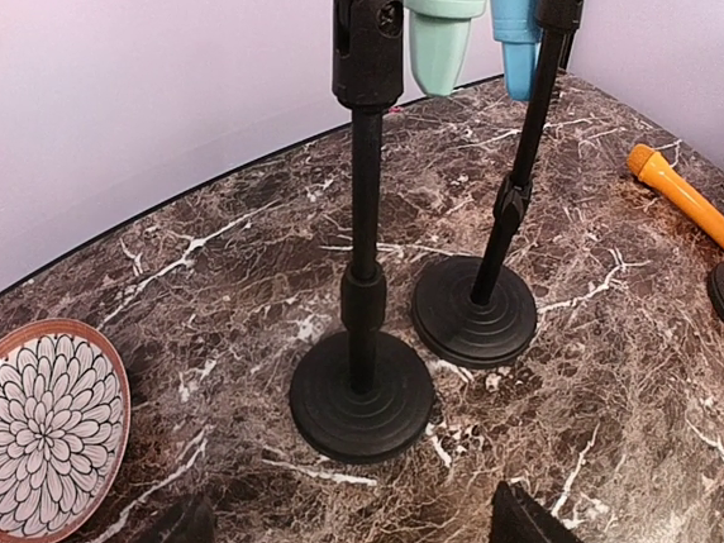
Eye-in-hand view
In the left-right direction, how far is the teal microphone at (x=444, y=5) from the fingers? I need it in centimetres. Answer: right by 3.2 cm
how far up or down should you move the gripper, in its own frame, to line up on the teal microphone at (x=444, y=5)? I need it in centimetres. Answer: up by 12.4 cm
distance from fingertips to the round patterned plate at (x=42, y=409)? I need it in centimetres. Answer: 34.9 cm
How far is the teal microphone at (x=444, y=5) beyond where the jaws currently end, along the gripper axis? I need it in centimetres. Answer: 9.2 cm
